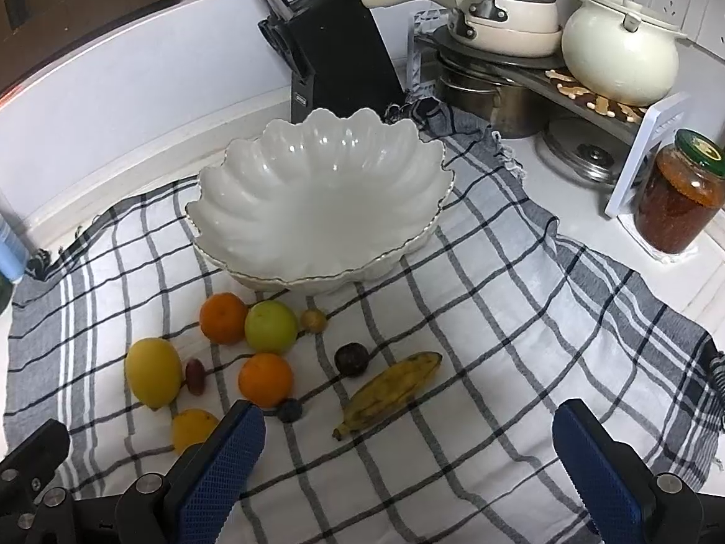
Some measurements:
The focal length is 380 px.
- To group a napkin with the jar, which side of the photo, left or right, should it be placed on?
= right
- To set a cup down as far from the jar as possible, which side of the image should it go on, left or right?
= left
